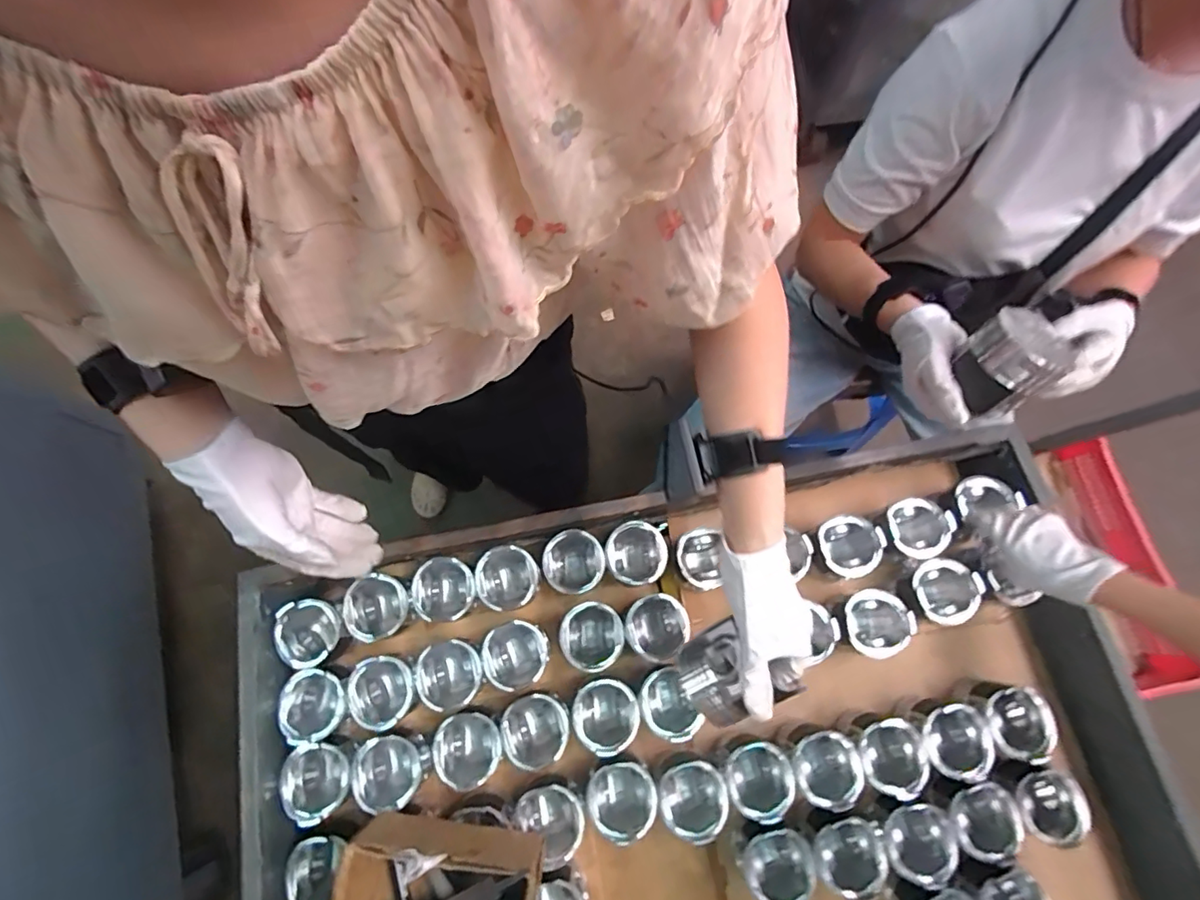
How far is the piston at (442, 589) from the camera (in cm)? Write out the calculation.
Edges: (442, 556), (442, 622)
Real span ≈ 9.1 cm
Span in pixels = 622 - 556 = 66 px
Focal length ≈ 520 px
Depth = focal length · real span / span in pixels = 520 · 9.1 / 66 = 71.7 cm
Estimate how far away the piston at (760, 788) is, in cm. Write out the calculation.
Edges: (761, 741), (761, 824)
Real span ≈ 10.6 cm
Span in pixels = 824 - 741 = 83 px
Depth = focal length · real span / span in pixels = 520 · 10.6 / 83 = 66.4 cm
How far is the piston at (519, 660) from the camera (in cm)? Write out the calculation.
Edges: (515, 620), (515, 692)
Real span ≈ 9.7 cm
Span in pixels = 692 - 620 = 72 px
Depth = focal length · real span / span in pixels = 520 · 9.7 / 72 = 70.1 cm
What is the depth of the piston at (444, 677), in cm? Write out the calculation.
Edges: (448, 639), (448, 714)
Real span ≈ 10.0 cm
Span in pixels = 714 - 639 = 75 px
Depth = focal length · real span / span in pixels = 520 · 10.0 / 75 = 69.3 cm
